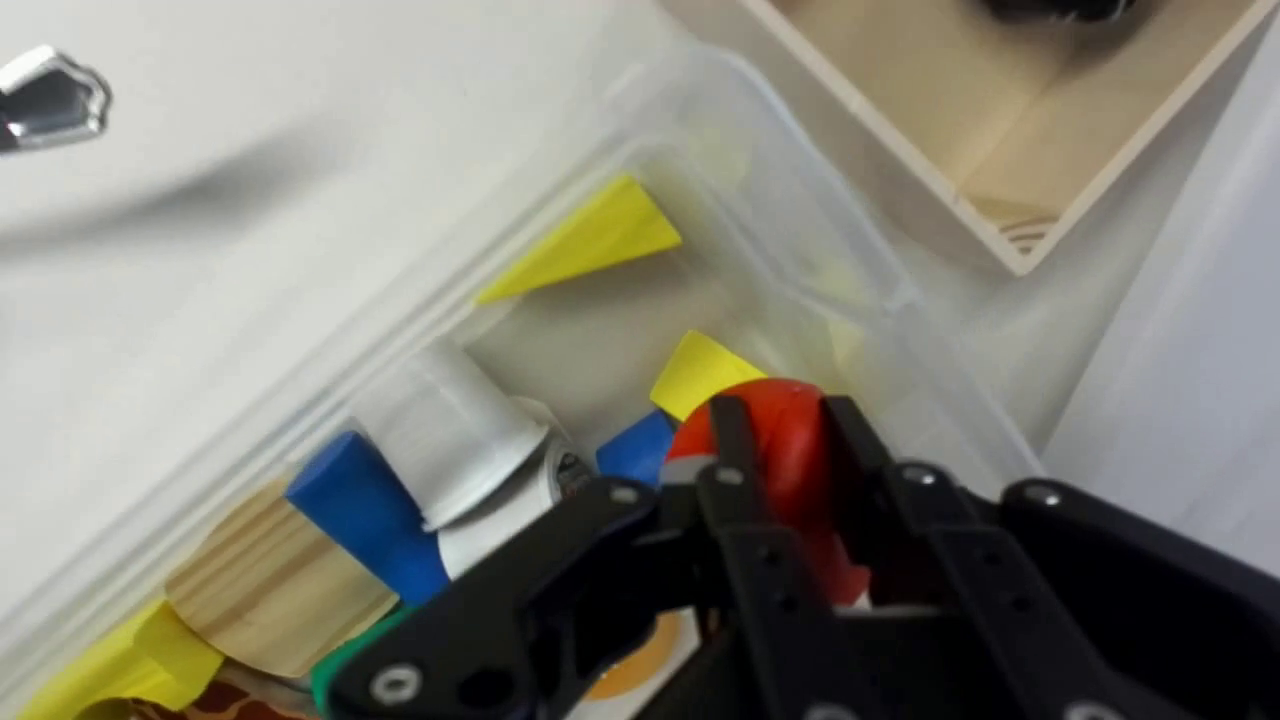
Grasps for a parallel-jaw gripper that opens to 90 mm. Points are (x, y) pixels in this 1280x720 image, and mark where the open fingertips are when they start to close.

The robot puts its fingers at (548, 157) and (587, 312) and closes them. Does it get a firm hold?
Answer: Yes

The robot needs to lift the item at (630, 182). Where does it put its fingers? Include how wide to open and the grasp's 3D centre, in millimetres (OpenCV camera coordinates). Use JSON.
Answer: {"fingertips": [[546, 174], [590, 298]], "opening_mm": 42, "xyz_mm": [-24, -40, 237]}

